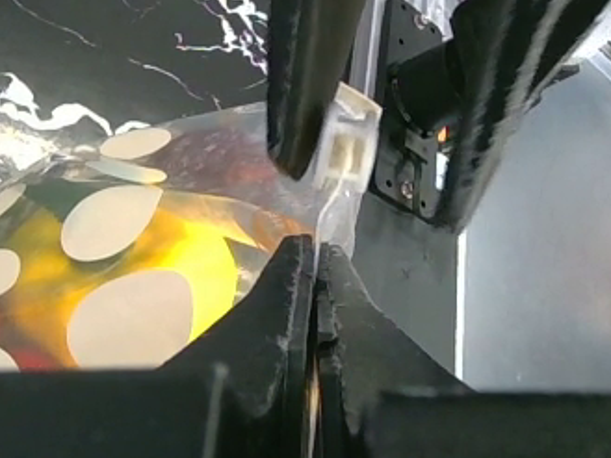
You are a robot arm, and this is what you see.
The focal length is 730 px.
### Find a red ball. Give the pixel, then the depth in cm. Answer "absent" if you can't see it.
absent

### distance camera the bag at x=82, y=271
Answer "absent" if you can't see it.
About 17.7 centimetres.

